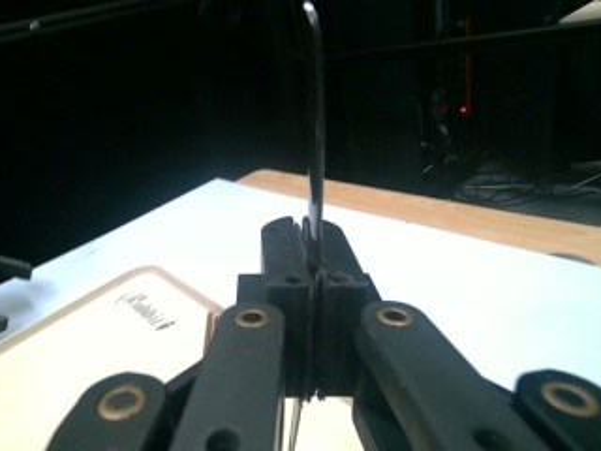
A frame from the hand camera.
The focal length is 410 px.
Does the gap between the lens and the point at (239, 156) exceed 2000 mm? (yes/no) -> no
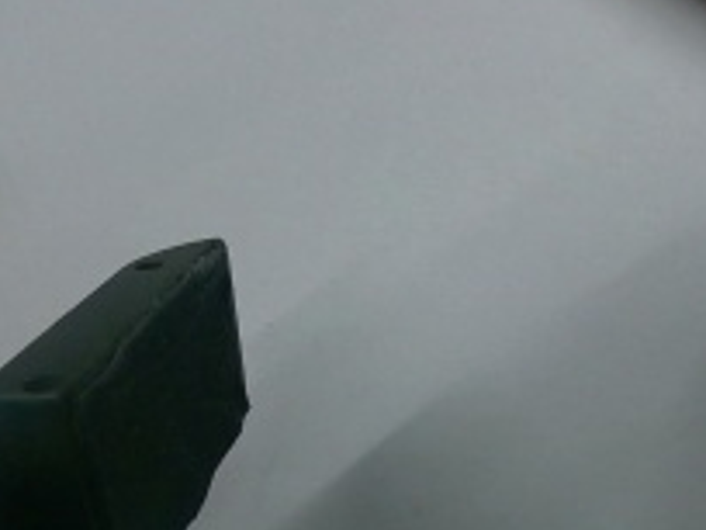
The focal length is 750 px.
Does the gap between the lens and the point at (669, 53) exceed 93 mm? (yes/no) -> yes
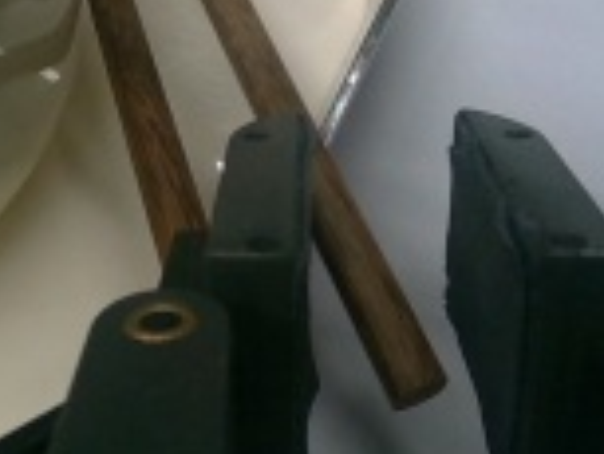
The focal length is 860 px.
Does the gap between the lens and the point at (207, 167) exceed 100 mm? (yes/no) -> yes
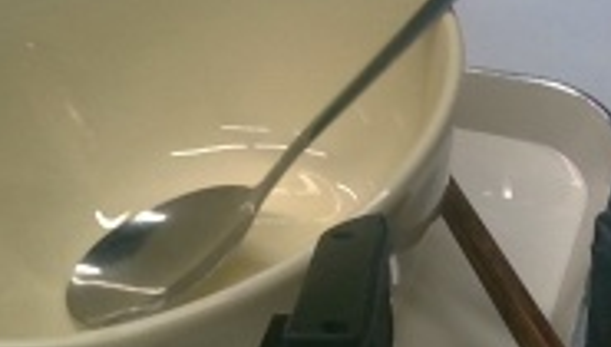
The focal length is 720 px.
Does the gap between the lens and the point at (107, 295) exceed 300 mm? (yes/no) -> no
